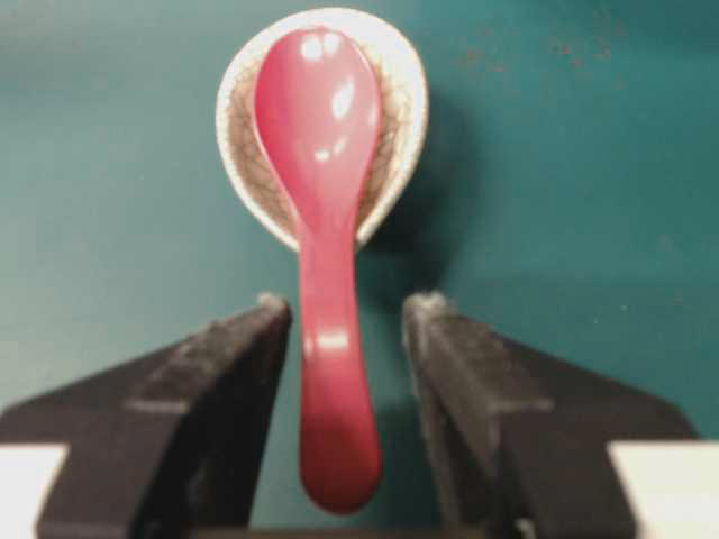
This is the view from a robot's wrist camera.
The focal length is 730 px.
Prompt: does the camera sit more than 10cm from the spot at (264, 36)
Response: yes

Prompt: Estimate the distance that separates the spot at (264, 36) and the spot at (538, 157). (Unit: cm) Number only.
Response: 9.5

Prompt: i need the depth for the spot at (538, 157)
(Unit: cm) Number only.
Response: 22.8

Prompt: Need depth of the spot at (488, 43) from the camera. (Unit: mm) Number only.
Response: 256

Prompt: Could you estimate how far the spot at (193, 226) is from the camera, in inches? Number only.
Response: 9.2

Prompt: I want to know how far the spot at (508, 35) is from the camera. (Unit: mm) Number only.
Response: 257

